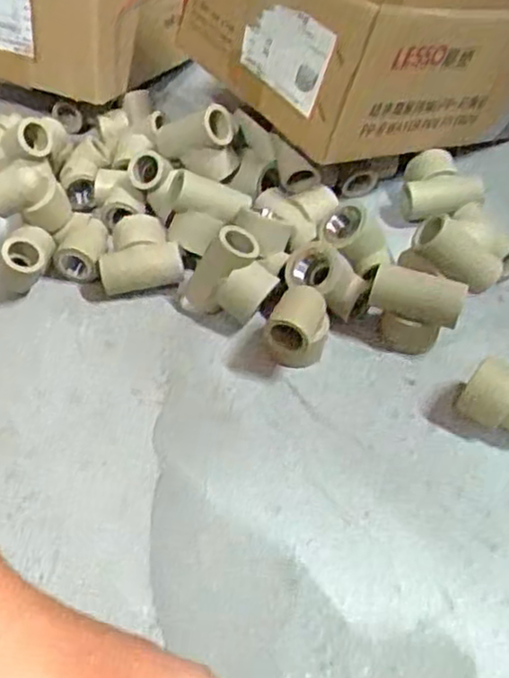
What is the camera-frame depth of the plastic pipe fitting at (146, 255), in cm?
58.6
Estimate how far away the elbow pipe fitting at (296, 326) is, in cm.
52.1
